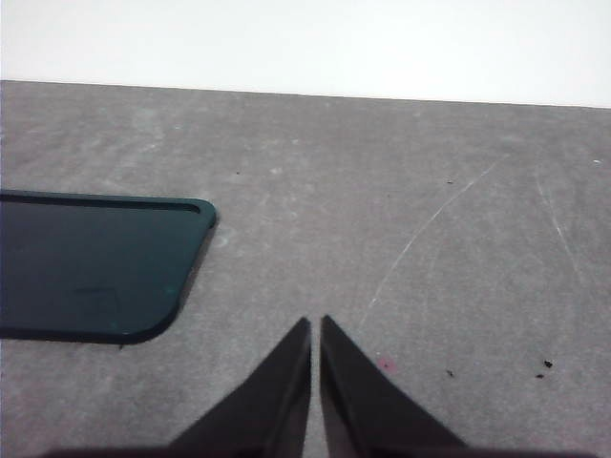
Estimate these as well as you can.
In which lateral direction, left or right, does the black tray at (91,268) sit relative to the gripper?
Left.
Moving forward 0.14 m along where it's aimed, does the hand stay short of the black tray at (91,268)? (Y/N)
Y.
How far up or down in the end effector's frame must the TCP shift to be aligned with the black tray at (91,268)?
Down: 0.069 m.
